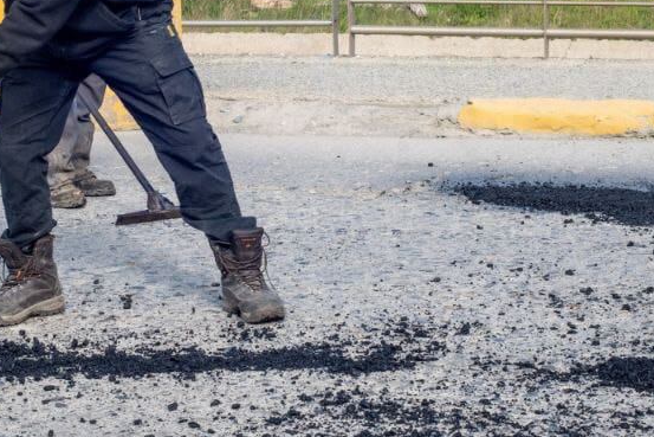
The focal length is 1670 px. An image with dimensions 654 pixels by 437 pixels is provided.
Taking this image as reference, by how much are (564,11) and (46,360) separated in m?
9.40

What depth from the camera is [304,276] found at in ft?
21.6

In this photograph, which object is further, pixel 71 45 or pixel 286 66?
pixel 286 66

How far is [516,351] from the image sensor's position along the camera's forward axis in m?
5.53

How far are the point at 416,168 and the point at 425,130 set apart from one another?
132cm

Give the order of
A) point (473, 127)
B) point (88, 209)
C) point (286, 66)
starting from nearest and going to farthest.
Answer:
point (88, 209) < point (473, 127) < point (286, 66)

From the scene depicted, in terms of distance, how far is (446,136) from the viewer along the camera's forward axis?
10145 mm

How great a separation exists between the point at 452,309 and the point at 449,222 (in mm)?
1545

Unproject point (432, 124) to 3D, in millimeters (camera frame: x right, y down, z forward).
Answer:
(645, -574, 10256)

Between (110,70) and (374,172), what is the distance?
3.21 metres

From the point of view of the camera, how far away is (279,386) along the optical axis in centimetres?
517

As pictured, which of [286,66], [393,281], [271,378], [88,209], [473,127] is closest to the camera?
[271,378]

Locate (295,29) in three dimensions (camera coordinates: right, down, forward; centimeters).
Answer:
(-27, -163, 1430)

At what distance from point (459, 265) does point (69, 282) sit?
1549mm

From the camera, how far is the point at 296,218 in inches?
303

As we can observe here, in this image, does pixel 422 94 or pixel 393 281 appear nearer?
pixel 393 281

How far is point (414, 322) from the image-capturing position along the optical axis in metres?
5.88

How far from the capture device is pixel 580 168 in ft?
29.2

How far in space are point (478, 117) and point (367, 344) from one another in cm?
469

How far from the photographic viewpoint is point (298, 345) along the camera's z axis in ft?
18.5

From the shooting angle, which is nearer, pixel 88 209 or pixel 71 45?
pixel 71 45

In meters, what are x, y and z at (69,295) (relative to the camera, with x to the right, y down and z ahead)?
(-0.98, 0.29, 6.32)

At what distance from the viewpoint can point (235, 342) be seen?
5.67 m
